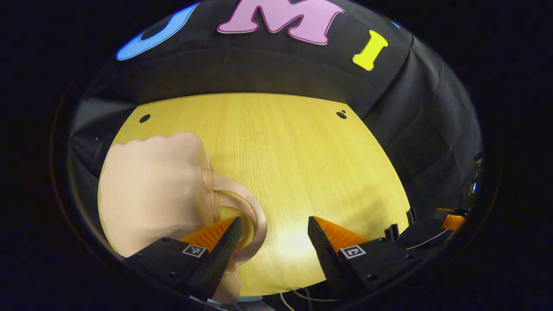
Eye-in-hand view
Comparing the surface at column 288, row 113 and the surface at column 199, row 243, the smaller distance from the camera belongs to the surface at column 199, row 243.
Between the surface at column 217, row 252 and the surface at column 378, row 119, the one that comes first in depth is the surface at column 217, row 252.
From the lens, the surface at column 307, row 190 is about 31.8 centimeters away.
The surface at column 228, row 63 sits 33.6 centimeters from the camera.
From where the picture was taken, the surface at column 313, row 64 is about 39.6 centimeters away.
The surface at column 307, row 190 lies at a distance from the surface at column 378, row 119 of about 84.6 centimeters.
